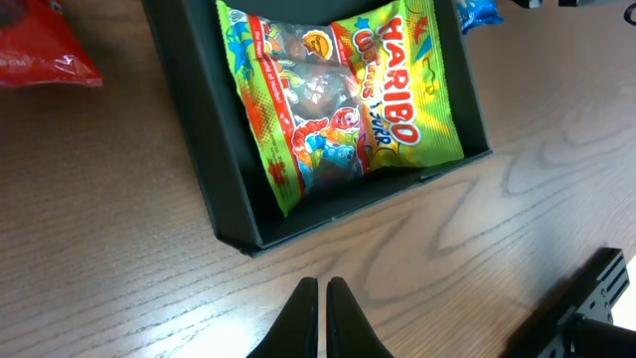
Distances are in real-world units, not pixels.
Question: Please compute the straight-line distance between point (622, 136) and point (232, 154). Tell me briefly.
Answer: Somewhere around 719 mm.

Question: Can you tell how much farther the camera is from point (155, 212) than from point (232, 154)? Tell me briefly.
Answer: By about 52 mm.

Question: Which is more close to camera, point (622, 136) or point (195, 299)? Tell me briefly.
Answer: It looks like point (195, 299) is nearer.

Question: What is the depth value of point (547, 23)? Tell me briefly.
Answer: 460 mm, roughly.

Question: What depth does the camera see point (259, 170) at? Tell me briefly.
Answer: That's 233 mm.

